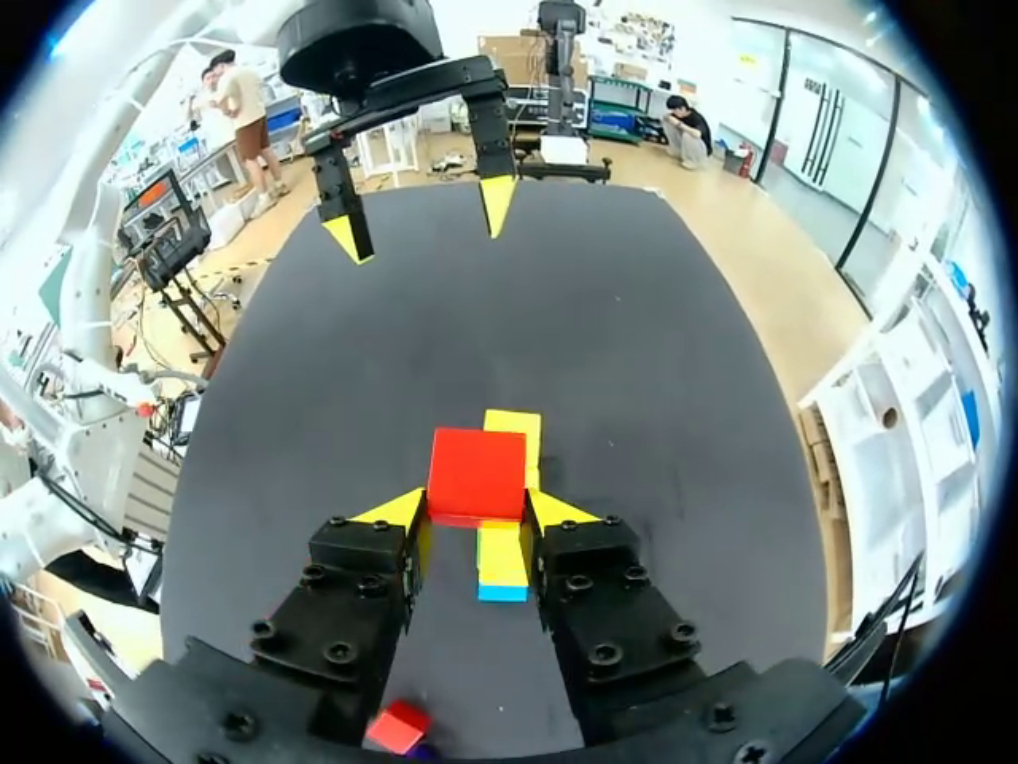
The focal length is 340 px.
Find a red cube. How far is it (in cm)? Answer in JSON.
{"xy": [479, 465], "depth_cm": 10.5}
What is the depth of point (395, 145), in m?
2.048
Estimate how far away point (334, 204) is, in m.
0.181
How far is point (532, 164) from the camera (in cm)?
188.9
